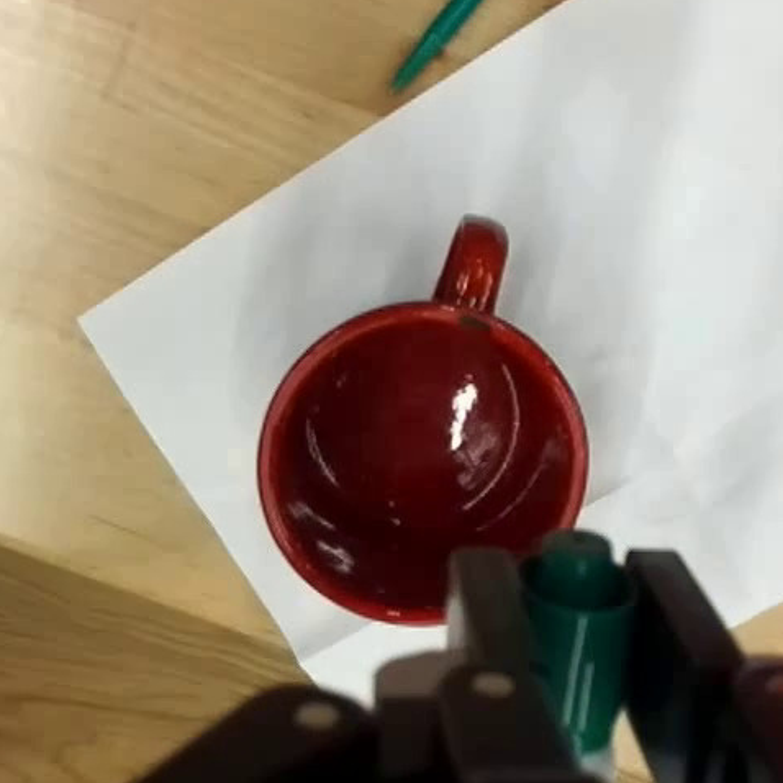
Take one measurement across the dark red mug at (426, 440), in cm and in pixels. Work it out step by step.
True size ~ 9.1 cm
Edge pixels: (279, 548), (546, 353)
Size in pixels = sqrt((546 - 279)**2 + (548 - 353)**2) = 331 px
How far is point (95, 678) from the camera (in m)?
0.772
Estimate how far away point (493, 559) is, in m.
0.163
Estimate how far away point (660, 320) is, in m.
0.396
